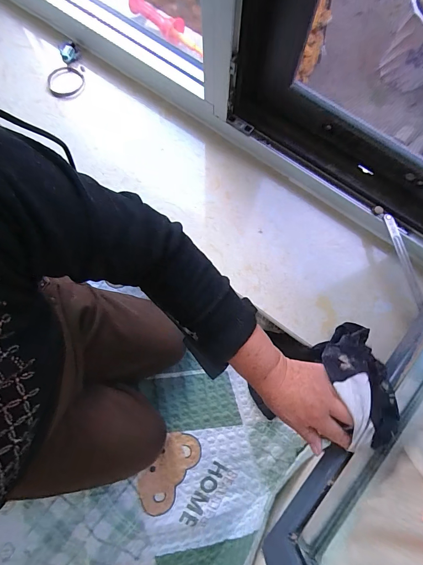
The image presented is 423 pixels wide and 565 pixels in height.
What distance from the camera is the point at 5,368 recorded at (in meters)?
0.232

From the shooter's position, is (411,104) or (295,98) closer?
(295,98)

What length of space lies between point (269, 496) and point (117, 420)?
1.142ft

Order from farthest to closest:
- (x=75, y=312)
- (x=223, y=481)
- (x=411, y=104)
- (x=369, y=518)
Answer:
(x=411, y=104), (x=223, y=481), (x=75, y=312), (x=369, y=518)

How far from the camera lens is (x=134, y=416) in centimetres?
55.3

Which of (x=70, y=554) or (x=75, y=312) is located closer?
(x=75, y=312)

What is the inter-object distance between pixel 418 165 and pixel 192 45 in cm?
47.9

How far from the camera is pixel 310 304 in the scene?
21.04 inches

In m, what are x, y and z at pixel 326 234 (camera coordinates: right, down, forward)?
(0.207, -0.086, 0.563)

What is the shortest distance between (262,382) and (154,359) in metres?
0.259

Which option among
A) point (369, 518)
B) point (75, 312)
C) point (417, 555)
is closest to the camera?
point (417, 555)

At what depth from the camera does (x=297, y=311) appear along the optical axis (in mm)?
533

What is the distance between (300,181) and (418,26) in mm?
1561

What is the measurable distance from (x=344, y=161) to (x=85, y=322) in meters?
0.525

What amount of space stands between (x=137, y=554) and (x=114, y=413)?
292 millimetres

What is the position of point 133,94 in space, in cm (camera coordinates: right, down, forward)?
(-16.3, -39.2, 65.3)

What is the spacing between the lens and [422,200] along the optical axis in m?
0.516

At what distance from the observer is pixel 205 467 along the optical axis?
2.041ft

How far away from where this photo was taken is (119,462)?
509 mm

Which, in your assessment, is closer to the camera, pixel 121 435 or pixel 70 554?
pixel 121 435

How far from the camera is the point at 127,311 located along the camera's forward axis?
0.571 meters

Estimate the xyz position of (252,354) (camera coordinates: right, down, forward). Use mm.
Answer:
(50, 87, 379)

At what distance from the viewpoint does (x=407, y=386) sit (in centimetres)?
41.2
